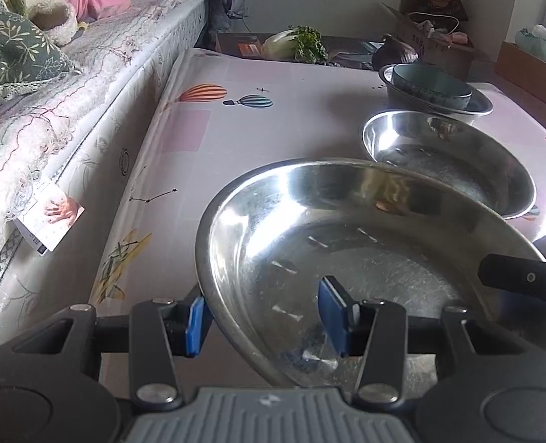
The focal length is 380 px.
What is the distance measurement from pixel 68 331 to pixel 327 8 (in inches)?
81.21

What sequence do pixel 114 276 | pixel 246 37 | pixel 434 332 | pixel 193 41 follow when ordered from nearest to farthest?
pixel 434 332 < pixel 114 276 < pixel 246 37 < pixel 193 41

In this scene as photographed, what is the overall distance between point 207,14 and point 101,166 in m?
1.412

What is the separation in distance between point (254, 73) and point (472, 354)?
55.5 cm

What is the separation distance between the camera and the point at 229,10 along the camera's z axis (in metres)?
1.441

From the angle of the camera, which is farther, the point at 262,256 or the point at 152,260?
the point at 152,260

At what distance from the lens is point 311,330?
161mm

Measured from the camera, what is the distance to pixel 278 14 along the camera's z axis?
1.773 m

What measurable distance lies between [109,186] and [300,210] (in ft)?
1.249

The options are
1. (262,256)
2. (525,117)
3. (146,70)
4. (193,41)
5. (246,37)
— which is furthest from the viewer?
(193,41)

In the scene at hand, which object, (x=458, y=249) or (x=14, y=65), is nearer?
(x=458, y=249)

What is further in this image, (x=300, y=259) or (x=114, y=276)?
(x=114, y=276)

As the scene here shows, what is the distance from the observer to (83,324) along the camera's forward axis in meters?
0.084

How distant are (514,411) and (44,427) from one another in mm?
81

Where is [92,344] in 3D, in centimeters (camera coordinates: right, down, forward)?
(-4.4, 3.1, 8.1)

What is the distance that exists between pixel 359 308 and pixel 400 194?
0.122m

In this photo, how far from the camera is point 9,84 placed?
0.347 meters

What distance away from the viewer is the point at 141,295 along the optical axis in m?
0.242

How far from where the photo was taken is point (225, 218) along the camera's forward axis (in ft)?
0.559

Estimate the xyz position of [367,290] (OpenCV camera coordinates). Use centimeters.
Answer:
(4.7, 3.5, 18.2)

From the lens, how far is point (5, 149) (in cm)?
23.4

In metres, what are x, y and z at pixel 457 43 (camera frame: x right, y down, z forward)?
(0.882, -0.829, 1.483)

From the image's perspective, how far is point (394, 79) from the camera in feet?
1.490
